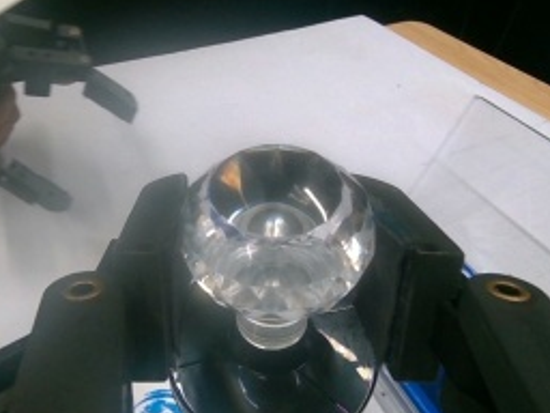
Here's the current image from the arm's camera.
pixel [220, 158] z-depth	37.7 centimetres.
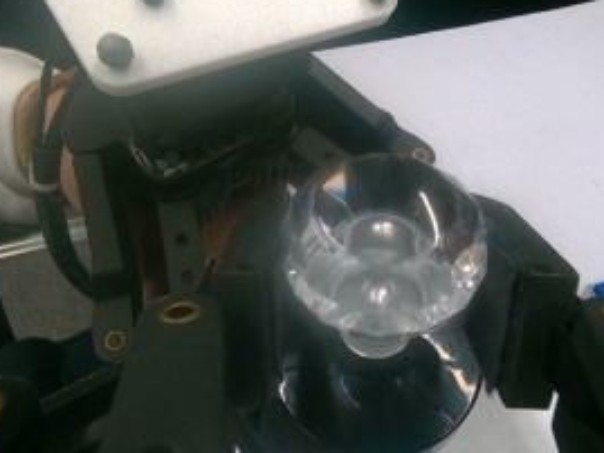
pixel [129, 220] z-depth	13.7 centimetres.
